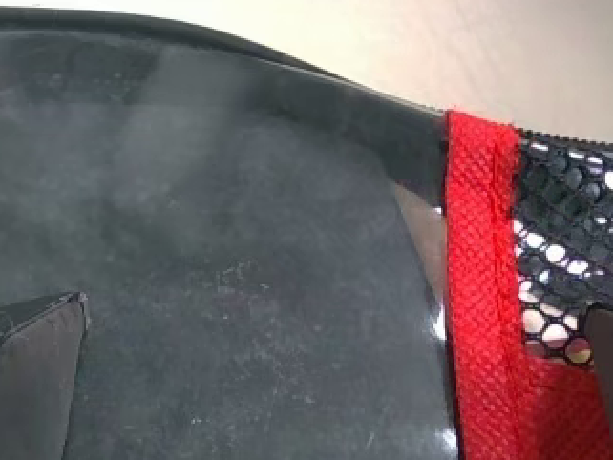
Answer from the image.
Estimate the camera's range to the spot at pixel (549, 338). Measure in millimetres. Format: JSON
Answer: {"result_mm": 112}
Which lies at the greater depth: the spot at pixel (163, 113) or the spot at pixel (161, 336)? Format: JSON
Answer: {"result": "spot at pixel (163, 113)"}
Need depth of the spot at pixel (77, 147) from the camera. Measure in millimetres. Format: JSON
Answer: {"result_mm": 131}
The spot at pixel (77, 147) is how far from the spot at pixel (549, 338)? Measure in millimetres. Format: JSON
Answer: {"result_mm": 84}
i need the depth for the spot at pixel (35, 210)
Measure in millimetres. Format: JSON
Answer: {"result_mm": 123}
